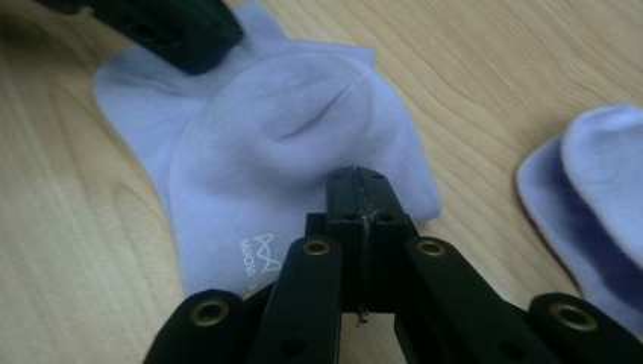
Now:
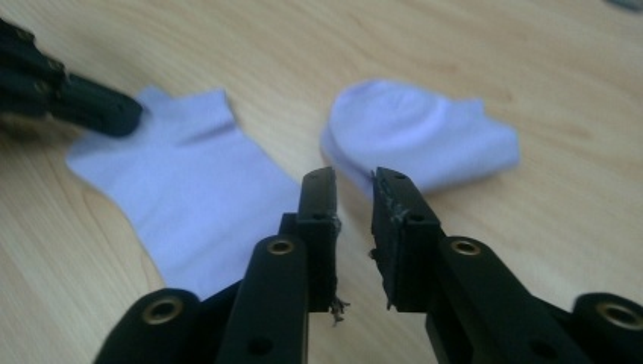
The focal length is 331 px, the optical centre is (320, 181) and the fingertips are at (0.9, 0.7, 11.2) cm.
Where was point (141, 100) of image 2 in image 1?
[242, 24]
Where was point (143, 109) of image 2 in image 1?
[242, 39]
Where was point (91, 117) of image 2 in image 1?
[161, 30]
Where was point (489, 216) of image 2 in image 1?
out of view
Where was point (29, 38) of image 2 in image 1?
out of view
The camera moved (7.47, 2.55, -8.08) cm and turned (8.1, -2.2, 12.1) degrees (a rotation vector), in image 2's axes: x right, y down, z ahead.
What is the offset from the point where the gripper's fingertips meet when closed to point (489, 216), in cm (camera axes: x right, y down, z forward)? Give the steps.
In image 1: out of view, so can't triangulate
Estimated depth ≈ 17.8 cm
Right of the camera = (x − centre x) × depth / focal length = (489 − 320) × 17.8 / 331 = 9.1 cm
Down from the camera = (y − centre y) × depth / focal length = (216 − 181) × 17.8 / 331 = 1.9 cm
Offset = (right, down, depth) − fingertips = (9.1, 1.9, 17.8) − (0.9, 0.7, 11.2) = (8.2, 1.2, 6.6) cm
Would the fingertips close on that exact spot? no
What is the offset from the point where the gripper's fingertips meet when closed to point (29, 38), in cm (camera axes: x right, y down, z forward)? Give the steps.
In image 1: out of view, so can't triangulate
Estimated depth ≈ 17.9 cm
Right of the camera ≈ -15.9 cm
Down from the camera ≈ -7.8 cm
Offset = (right, down, depth) − fingertips = (-15.9, -7.8, 17.9) − (0.9, 0.7, 11.2) = (-16.8, -8.5, 6.7) cm
Would the fingertips close on that exact spot? no
